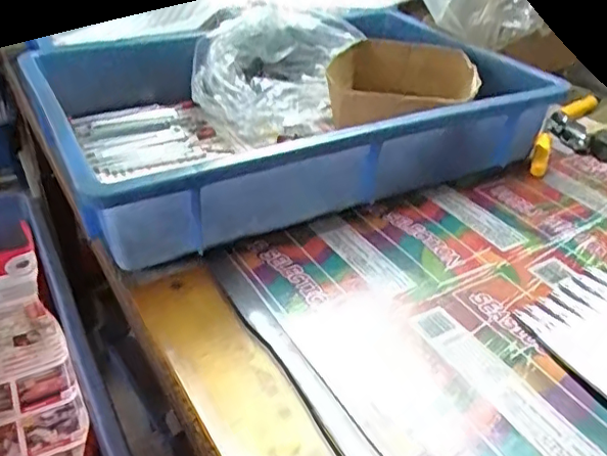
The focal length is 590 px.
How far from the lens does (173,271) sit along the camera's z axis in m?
0.415

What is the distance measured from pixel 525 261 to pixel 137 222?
280 mm

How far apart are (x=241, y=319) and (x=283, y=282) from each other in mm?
48

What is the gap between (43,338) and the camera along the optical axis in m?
0.574

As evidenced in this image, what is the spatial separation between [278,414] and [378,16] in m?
0.519

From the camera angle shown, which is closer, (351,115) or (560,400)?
(560,400)

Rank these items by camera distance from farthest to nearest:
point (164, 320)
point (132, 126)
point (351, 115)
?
point (132, 126) > point (351, 115) > point (164, 320)

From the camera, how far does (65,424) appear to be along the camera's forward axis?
1.637 ft

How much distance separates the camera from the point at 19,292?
0.628 meters

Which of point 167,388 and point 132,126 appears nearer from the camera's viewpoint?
point 167,388

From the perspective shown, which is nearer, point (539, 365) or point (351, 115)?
point (539, 365)

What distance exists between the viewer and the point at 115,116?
57.4 cm

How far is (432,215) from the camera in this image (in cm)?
48.5

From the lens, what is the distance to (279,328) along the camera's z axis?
0.369 meters

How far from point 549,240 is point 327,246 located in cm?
17.4

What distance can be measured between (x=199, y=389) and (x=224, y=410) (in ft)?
0.069

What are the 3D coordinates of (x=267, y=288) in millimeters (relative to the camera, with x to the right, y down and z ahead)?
(-25, 41, 400)

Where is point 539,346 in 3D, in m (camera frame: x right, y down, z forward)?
(0.147, 0.074, 0.368)

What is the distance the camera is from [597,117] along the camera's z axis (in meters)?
0.636

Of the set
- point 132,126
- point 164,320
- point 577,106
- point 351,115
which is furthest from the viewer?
point 577,106

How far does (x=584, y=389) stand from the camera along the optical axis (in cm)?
34.3

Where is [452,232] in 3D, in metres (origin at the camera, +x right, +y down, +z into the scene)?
(0.117, 0.004, 0.466)

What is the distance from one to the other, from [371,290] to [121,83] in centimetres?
34.2
